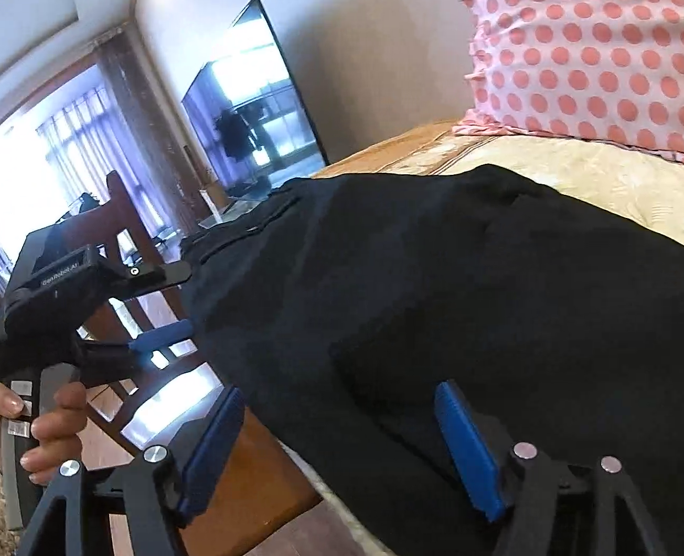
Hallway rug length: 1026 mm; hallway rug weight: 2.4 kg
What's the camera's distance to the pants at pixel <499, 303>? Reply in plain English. Looking through the camera, the pants at pixel <499, 303> is about 149mm away.
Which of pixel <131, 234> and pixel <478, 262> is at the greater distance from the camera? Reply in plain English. Comparing pixel <478, 262> and pixel <131, 234>, the more distant object is pixel <131, 234>.
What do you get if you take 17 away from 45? Taking 17 away from 45 leaves 28.
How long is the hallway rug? 1026 mm
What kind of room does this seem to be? It looks like a bedroom in a home, with a bed, a chair and a curtained window.
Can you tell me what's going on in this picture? Hand-held grippers with blue-padded jaws are positioned around a black garment spread over the edge of a bed, with a wooden chair, a dark screen and a bright window behind.
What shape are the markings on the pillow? Round dots
